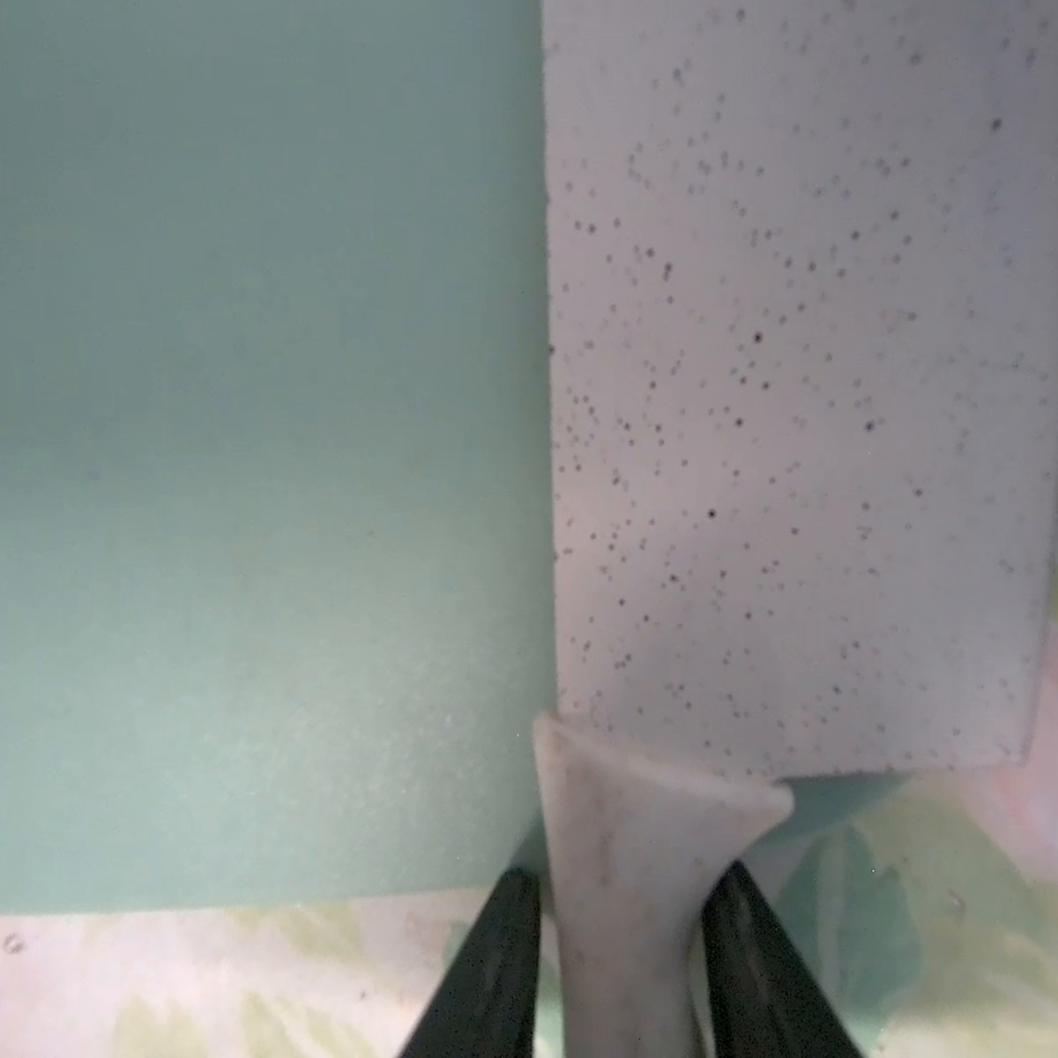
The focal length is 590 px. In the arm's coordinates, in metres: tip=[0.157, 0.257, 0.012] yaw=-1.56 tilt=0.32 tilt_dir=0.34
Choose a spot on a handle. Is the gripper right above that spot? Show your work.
Handle: pixel (624, 871)
Going straight down, the gripper lands at: (630, 881)
Offset right in the image ≈ -0.001 m
Offset up in the image ≈ 0.011 m
Image right, in the arm's axes = (cos(yaw), sin(yaw)) = (cos(-1.56), sin(-1.56)) = (0.011, -1.000)
Image up, in the arm's axes = (-sin(yaw), cos(yaw)) = (1.000, 0.011)
Move = offset right * image right + offset up * image up = -0.001 * (0.011, -1.000) + 0.011 * (1.000, 0.011) = (0.011, 0.001) m
Target = tip + move = (0.157, 0.257) + (0.011, 0.001) = (0.168, 0.258) m
Length of the move = sqrt(0.011^2 + 0.001^2) = 0.011 m
Lined up (within 0.02 m)? 0.011 < 0.02, so yes
